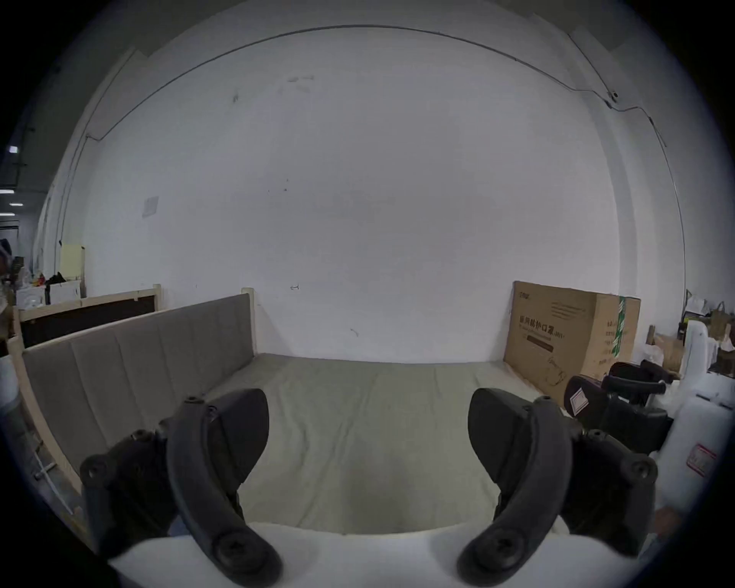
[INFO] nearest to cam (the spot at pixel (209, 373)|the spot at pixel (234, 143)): the spot at pixel (209, 373)
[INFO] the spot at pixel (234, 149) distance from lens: 102.6 cm
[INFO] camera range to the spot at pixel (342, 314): 113.3 cm
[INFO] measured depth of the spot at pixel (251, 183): 105.6 cm
